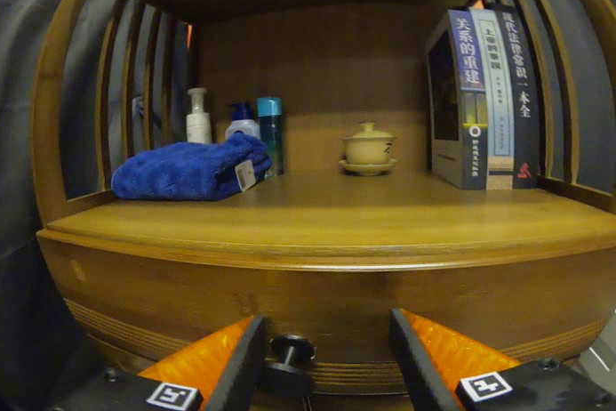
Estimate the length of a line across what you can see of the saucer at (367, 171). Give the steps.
Physical size ≈ 7.6 cm
Edge pixels: (341, 167), (393, 167)
Size in pixels = 393 − 341 = 52 px
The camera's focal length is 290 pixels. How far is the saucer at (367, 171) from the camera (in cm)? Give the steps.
Depth = focal length × physical size / size in pixels = 290 × 7.6 / 52 = 42.4 cm
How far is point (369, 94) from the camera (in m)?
0.498
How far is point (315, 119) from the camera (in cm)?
52.0
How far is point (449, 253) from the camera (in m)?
0.143
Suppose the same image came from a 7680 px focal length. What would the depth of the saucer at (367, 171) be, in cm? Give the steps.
Depth = focal length × physical size / size in pixels = 7680 × 7.6 / 52 = 1122.5 cm
